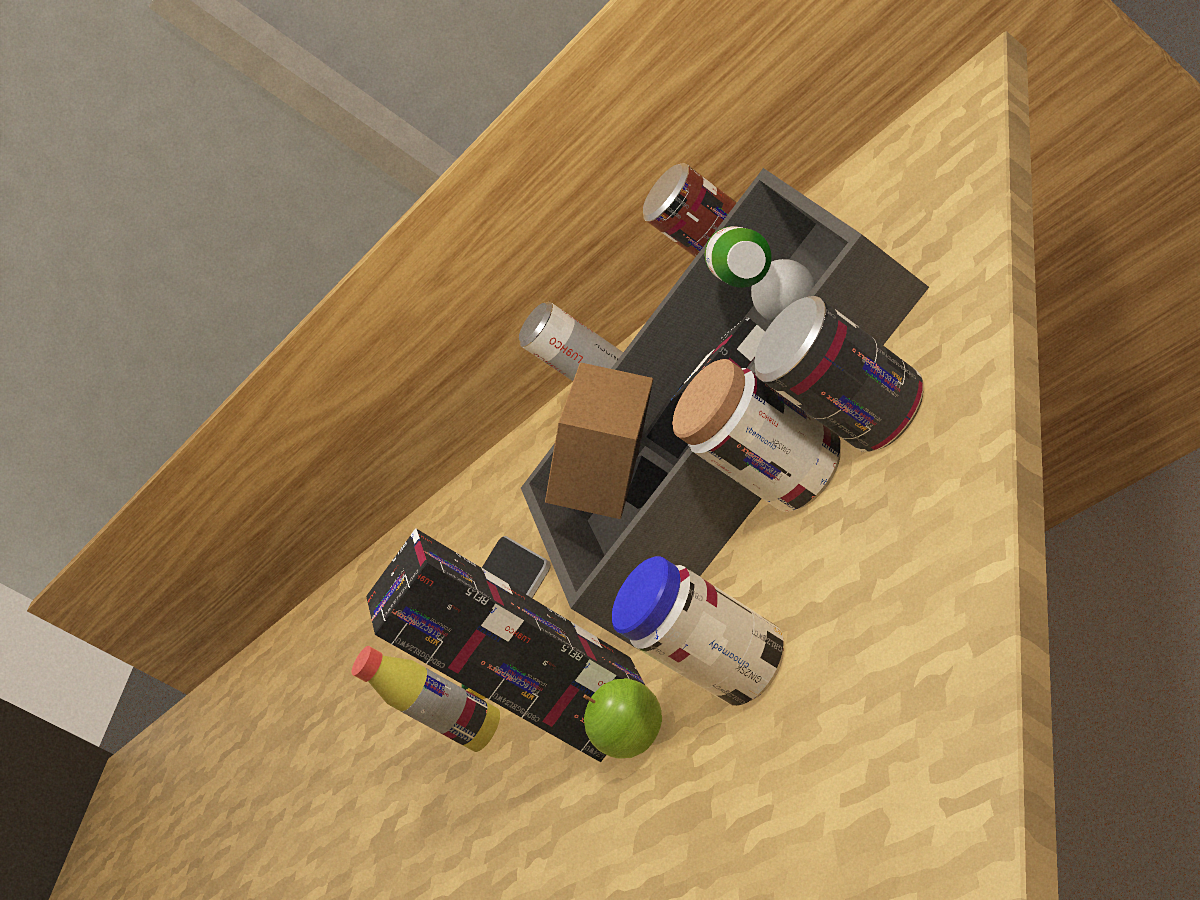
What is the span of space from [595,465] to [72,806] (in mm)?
1537

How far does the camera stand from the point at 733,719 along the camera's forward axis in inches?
46.23

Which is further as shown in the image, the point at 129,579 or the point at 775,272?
the point at 129,579

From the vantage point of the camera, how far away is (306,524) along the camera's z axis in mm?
2387

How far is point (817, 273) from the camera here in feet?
4.752

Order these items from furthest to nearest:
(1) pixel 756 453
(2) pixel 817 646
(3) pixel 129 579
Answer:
(3) pixel 129 579, (1) pixel 756 453, (2) pixel 817 646

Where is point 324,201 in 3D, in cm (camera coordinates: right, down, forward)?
(-85.3, -76.9, 498.7)

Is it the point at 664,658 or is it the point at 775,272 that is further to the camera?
the point at 775,272

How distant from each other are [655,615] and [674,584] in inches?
1.02

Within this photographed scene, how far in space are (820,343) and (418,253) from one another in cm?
90.5

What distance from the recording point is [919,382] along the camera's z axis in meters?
1.198

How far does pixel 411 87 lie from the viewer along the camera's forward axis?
4.699 metres

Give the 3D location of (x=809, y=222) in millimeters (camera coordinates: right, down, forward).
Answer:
(196, -212, 1505)

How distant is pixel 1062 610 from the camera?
6.675 ft

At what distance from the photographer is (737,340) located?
4.444ft

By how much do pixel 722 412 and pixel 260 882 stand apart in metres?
0.893

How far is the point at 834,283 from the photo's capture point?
1.261 m
